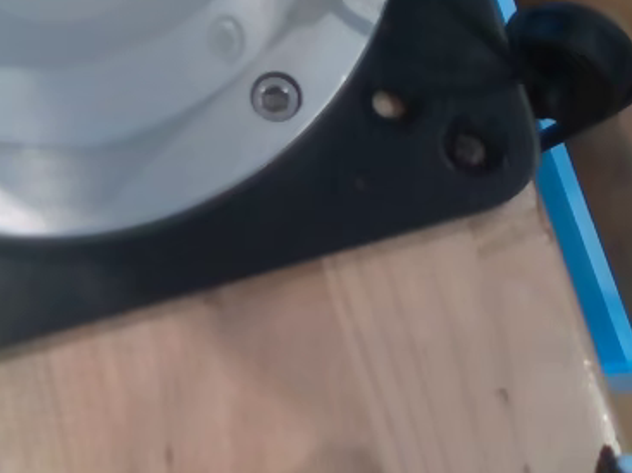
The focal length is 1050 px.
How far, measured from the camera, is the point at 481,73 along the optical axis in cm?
19.4

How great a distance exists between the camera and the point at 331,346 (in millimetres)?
189

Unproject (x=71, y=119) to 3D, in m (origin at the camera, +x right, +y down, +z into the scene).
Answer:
(-0.029, -0.014, 0.126)

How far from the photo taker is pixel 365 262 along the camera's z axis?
192 millimetres

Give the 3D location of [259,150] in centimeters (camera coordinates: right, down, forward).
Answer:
(-0.9, -1.4, 17.1)

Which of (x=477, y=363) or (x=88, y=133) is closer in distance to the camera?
(x=88, y=133)

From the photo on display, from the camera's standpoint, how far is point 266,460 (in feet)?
0.606

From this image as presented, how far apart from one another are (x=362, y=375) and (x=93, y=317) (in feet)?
0.158

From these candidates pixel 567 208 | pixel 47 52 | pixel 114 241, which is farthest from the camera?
pixel 567 208

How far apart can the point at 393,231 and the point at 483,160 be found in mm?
22

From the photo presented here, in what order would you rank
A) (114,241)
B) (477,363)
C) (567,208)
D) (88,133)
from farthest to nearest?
(567,208)
(477,363)
(114,241)
(88,133)

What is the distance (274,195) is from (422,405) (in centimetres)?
4.8

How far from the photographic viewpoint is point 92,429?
183mm

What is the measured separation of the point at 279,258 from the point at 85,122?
0.211 feet

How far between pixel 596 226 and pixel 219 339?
2.950ft

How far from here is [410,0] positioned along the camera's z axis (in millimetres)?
179

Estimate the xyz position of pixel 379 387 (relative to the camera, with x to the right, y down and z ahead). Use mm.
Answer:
(11, 27, 188)

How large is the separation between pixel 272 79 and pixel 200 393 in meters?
0.061

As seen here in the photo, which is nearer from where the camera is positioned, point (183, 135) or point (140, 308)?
point (183, 135)

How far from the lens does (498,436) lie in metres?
0.189

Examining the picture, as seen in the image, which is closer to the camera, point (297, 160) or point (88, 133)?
point (88, 133)

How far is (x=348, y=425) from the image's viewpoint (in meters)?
0.187

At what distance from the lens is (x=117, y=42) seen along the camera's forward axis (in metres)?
0.109
